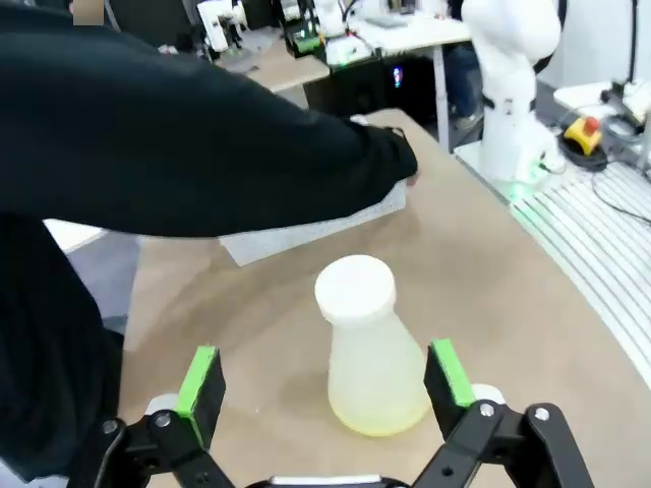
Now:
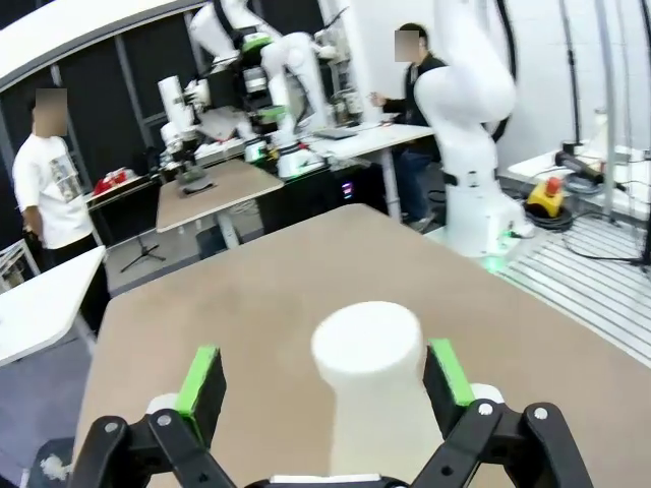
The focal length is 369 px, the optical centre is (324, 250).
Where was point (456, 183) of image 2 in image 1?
[493, 107]
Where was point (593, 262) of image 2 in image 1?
[615, 214]
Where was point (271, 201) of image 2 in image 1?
[317, 84]
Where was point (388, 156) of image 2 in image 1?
[438, 52]
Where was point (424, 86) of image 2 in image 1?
[471, 8]
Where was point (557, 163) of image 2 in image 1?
[604, 100]
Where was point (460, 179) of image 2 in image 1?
[497, 104]
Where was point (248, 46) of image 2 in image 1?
out of view
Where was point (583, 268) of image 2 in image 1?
[604, 217]
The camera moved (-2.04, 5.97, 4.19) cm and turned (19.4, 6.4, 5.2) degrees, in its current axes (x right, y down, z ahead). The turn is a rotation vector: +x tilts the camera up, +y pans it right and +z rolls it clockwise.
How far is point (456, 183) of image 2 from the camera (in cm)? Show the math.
Same point in image 1: (493, 107)
Lens distortion: too large to triangulate
Estimated depth ≈ 69.8 cm
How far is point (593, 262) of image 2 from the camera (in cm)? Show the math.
Same point in image 1: (615, 214)
Lens distortion: too large to triangulate
Estimated depth ≈ 61.7 cm
